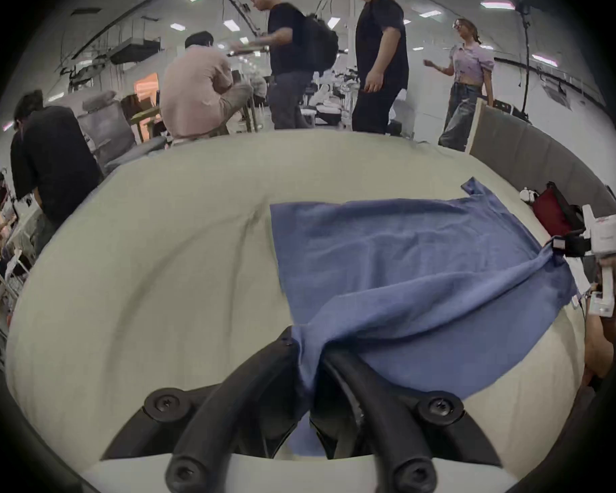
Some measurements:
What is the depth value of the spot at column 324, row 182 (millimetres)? Approximately 350 mm.
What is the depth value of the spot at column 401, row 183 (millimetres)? Approximately 372 mm.
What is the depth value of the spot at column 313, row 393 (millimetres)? Approximately 82 mm.
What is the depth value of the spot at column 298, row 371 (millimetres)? Approximately 85 mm.
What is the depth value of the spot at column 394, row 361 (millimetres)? Approximately 124 mm.
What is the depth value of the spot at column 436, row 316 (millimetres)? Approximately 143 mm.
